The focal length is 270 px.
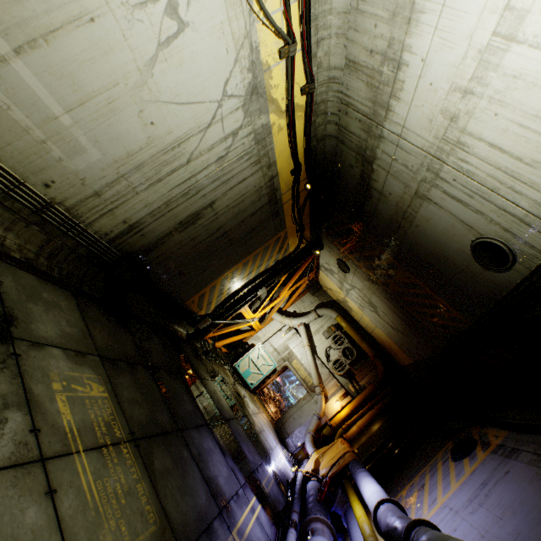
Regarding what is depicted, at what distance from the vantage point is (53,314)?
13.9ft

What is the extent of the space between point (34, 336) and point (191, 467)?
3.33m

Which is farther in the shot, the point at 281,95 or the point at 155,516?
the point at 281,95

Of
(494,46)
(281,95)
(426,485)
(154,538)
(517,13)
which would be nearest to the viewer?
(154,538)

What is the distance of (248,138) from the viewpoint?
6023mm

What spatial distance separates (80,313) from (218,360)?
869cm

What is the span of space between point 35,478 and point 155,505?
1.64 metres

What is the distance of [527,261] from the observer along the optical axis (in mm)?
5141

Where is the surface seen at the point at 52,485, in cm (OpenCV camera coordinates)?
(-202, 200, 251)

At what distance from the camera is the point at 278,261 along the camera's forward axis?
11.2 m

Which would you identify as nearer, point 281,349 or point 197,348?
point 197,348

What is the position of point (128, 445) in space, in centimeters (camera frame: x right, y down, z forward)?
(-196, 242, 375)

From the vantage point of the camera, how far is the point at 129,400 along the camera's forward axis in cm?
447

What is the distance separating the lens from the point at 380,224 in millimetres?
8156

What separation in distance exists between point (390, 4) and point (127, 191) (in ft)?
18.0

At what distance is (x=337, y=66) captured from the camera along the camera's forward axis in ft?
19.2

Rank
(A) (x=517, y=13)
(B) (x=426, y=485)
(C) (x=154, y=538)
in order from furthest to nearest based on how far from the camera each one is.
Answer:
(B) (x=426, y=485) → (A) (x=517, y=13) → (C) (x=154, y=538)

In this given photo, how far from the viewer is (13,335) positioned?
328 centimetres

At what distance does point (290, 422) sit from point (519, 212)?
13.4 meters

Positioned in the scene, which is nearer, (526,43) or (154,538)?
(154,538)

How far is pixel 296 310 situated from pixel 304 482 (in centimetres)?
850

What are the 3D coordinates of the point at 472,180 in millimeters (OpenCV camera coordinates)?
(3768, -1676, 5035)

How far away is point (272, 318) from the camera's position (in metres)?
16.1
